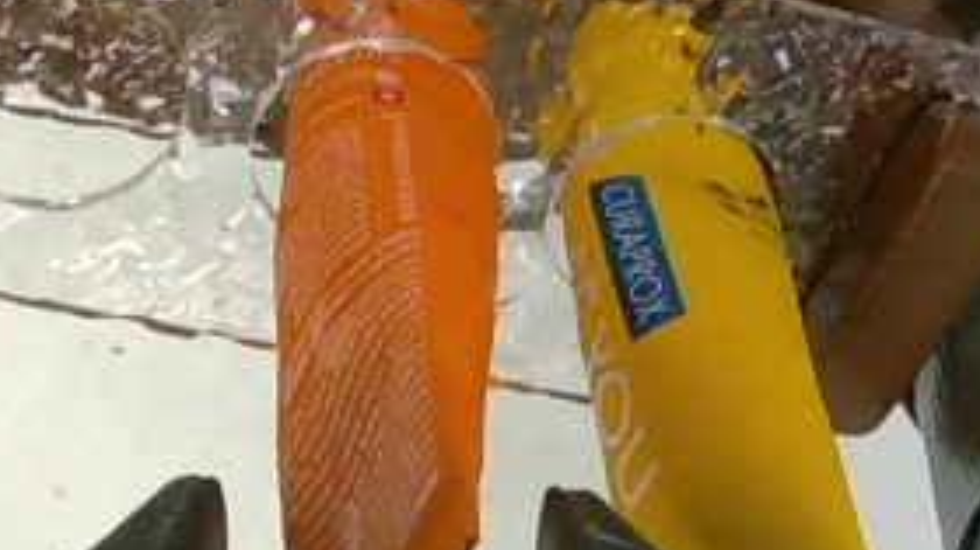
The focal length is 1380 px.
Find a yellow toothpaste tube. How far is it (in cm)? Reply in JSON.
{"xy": [726, 464], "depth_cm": 15.2}
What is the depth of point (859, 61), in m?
0.19
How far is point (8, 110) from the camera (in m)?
0.18
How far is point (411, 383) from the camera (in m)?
0.13
